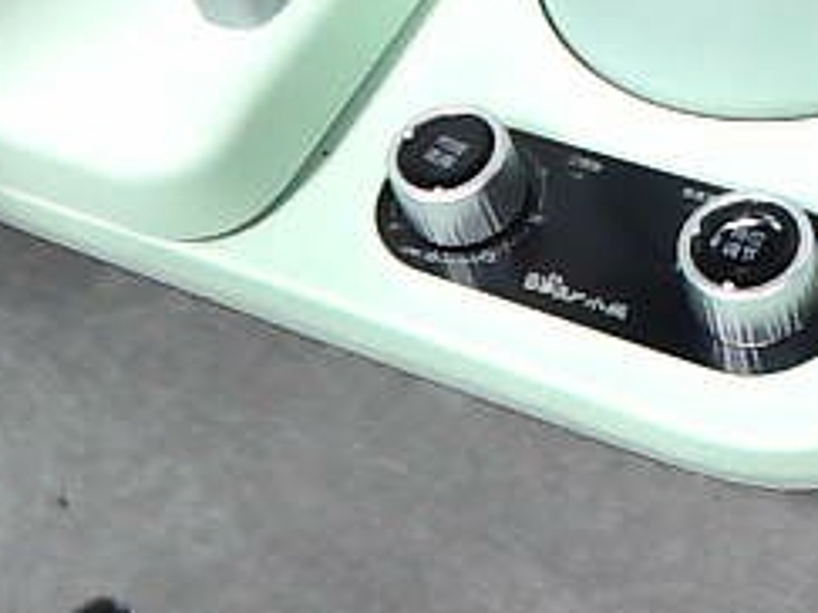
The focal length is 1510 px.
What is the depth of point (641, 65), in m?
0.400
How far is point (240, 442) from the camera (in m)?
0.437
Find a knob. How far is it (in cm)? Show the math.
Position in the image: (748, 254)
Edge pixels: (728, 198), (776, 342)
Apparent size = sqrt((776 - 728)^2 + (342 - 198)^2) = 152 px
Real size ≈ 3.7 cm
Distance from the camera = focal length * real size / apparent size = 1510 * 3.7 / 152 = 36.8 cm
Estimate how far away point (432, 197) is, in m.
0.382
